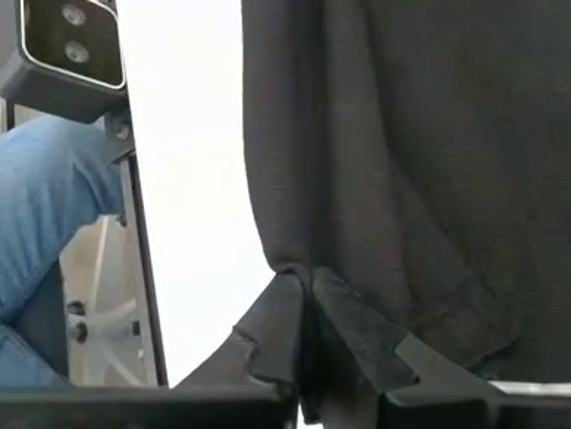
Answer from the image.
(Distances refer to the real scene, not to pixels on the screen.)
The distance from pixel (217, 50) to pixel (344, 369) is 14 cm.
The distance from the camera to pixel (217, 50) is 18 cm.
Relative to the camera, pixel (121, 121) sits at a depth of 21 cm.
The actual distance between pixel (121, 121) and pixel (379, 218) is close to 13 cm.
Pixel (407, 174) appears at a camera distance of 14 cm.
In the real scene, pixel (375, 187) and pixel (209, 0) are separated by 11 cm, point to point.
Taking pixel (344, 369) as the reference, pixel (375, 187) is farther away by 6 cm.
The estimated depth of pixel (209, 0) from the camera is 18 cm.
